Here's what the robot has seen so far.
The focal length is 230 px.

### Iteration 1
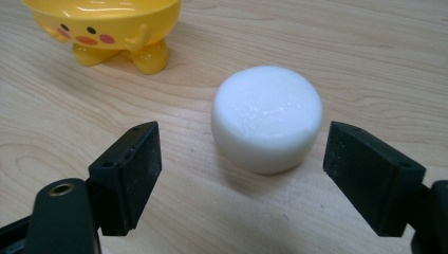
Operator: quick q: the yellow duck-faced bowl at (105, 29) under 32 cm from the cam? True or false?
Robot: True.

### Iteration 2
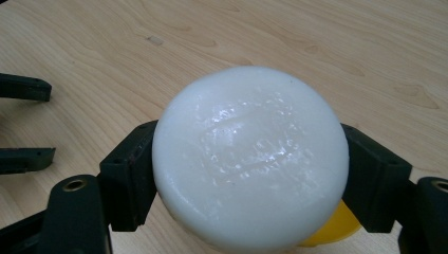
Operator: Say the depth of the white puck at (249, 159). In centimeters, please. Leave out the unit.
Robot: 7
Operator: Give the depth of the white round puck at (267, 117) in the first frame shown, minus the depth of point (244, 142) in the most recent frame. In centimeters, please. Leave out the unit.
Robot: 5
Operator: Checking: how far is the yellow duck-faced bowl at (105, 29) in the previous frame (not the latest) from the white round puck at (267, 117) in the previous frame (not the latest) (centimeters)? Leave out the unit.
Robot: 12
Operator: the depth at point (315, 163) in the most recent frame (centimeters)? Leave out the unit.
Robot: 7
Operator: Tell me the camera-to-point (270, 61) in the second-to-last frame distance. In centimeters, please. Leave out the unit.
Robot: 20
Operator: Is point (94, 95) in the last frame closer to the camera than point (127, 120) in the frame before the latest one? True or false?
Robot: False.
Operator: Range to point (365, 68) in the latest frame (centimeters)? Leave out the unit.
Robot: 23
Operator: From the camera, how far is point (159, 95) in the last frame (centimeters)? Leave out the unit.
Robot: 23
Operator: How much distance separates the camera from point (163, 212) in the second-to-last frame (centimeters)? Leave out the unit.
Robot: 14
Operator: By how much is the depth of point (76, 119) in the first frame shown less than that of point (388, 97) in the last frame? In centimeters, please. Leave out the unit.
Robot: 4
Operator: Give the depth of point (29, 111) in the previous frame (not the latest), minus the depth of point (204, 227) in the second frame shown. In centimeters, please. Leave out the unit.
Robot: 12
